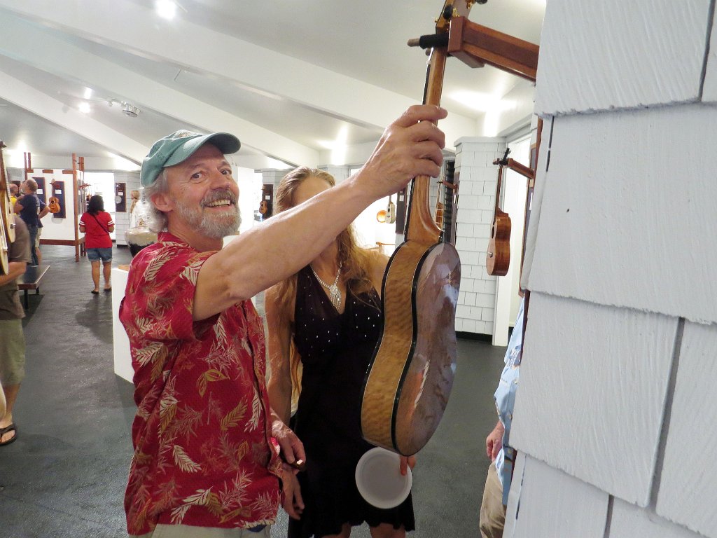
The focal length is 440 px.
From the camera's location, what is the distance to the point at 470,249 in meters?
5.18

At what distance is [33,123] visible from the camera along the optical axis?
1002 cm

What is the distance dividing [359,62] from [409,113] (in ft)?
12.3

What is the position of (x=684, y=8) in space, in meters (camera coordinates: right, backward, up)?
(0.32, -0.43, 0.25)

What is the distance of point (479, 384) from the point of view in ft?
12.9

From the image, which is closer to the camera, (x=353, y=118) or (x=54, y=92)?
(x=353, y=118)

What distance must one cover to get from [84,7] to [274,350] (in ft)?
13.4

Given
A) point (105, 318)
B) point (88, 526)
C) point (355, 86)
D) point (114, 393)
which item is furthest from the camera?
point (105, 318)

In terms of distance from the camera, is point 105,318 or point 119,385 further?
point 105,318

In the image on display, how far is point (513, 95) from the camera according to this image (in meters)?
3.91

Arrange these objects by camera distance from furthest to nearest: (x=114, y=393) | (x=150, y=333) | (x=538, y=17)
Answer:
(x=114, y=393), (x=538, y=17), (x=150, y=333)

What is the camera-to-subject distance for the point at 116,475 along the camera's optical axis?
8.00 feet

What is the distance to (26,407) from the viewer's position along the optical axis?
10.5ft

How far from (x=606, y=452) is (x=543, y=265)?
0.22 meters

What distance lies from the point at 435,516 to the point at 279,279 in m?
2.00

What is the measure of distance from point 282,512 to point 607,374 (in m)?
2.20

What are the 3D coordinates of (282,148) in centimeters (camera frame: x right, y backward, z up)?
(-141, -813, 223)

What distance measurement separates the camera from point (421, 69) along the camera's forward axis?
12.3 feet

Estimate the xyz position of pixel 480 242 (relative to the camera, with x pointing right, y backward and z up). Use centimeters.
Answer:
(143, -514, 32)

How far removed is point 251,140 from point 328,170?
5.76 feet

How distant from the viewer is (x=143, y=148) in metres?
10.6

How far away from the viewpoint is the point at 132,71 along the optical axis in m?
6.08

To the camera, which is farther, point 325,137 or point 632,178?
point 325,137
